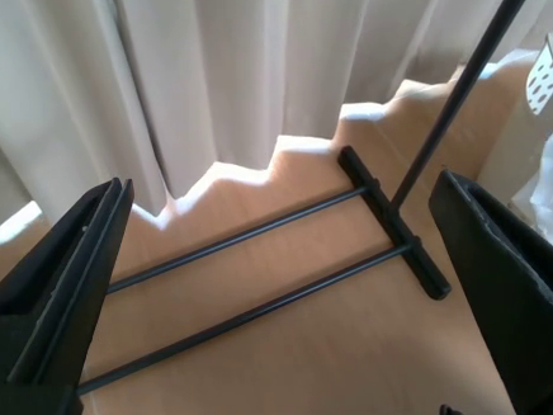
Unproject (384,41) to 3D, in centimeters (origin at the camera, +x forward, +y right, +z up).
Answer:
(94.5, 24.0, 37.3)

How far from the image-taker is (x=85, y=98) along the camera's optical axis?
66.8 centimetres

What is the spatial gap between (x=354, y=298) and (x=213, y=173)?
0.447m

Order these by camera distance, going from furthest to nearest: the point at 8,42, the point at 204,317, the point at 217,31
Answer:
the point at 204,317
the point at 217,31
the point at 8,42

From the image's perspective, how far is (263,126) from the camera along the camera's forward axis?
928mm

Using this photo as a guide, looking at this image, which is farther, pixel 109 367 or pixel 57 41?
pixel 109 367

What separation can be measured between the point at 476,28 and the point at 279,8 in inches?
22.72

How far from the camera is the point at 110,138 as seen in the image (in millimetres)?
752

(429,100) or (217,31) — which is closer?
(217,31)

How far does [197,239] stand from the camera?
3.036 ft

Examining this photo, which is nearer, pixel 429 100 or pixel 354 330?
pixel 354 330

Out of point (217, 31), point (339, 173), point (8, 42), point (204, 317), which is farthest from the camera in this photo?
point (339, 173)

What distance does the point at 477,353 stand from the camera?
83.0 centimetres

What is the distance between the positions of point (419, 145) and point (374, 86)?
192mm

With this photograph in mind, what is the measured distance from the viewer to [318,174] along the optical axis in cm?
103.8

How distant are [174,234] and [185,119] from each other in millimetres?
267

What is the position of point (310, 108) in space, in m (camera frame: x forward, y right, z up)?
(0.992, 0.077, 0.236)

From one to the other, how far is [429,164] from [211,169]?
549 mm

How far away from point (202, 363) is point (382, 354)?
34.8 cm

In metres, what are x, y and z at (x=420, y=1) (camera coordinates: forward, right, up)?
(0.891, 0.301, 0.434)

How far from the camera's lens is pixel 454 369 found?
81.0 centimetres

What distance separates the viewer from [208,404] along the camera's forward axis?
2.463ft

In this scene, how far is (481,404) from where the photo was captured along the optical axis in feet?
2.568
